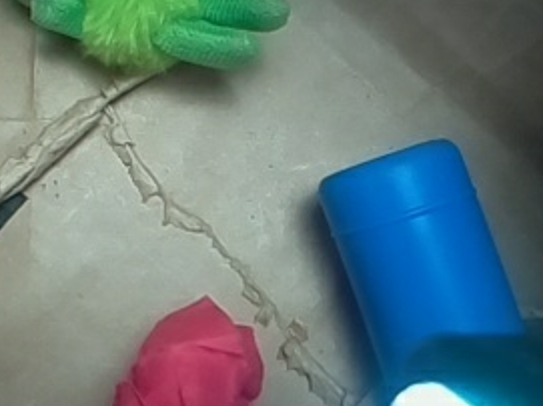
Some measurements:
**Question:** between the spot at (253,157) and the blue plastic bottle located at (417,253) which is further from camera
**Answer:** My answer is the spot at (253,157).

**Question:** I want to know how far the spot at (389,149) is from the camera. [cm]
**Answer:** Roughly 18.8 cm from the viewpoint.

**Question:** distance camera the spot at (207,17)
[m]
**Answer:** Maybe 0.159 m.

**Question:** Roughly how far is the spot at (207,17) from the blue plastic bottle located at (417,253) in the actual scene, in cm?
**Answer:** About 7.2 cm, straight-line.

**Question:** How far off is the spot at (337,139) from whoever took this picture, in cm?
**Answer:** Roughly 18.7 cm.

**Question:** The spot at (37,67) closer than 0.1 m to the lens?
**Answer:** no

